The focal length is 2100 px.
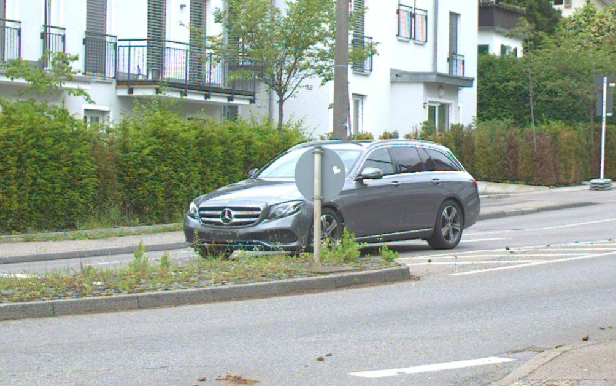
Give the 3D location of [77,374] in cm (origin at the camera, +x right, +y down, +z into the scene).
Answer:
(-150, 116, 1371)

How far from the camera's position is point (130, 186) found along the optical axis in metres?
35.6

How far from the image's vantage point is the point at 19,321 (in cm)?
1725

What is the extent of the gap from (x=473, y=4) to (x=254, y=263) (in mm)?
46800

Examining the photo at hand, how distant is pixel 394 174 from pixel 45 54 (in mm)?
20592

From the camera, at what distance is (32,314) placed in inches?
685

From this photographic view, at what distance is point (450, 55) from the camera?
65.9 meters

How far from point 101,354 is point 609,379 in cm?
371

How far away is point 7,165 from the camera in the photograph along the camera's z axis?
109ft

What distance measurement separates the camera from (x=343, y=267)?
72.0ft

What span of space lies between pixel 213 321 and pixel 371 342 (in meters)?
2.07

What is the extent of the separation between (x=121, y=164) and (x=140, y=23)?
14228 millimetres

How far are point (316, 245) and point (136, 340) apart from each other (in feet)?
31.1

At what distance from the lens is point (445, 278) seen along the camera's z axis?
74.9 ft

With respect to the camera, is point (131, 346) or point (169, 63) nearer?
point (131, 346)

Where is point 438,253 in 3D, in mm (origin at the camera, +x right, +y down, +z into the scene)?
(1692, 776, 27207)

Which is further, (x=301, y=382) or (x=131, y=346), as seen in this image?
(x=131, y=346)

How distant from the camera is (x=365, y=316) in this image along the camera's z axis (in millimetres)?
18148

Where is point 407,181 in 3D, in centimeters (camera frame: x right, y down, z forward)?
(127, -15, 2671)

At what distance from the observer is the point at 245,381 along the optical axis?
43.9ft

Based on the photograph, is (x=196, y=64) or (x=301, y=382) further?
(x=196, y=64)

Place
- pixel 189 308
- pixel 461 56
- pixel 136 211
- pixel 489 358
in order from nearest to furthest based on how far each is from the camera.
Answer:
pixel 489 358 < pixel 189 308 < pixel 136 211 < pixel 461 56

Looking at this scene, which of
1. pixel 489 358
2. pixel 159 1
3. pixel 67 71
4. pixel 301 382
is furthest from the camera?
pixel 159 1
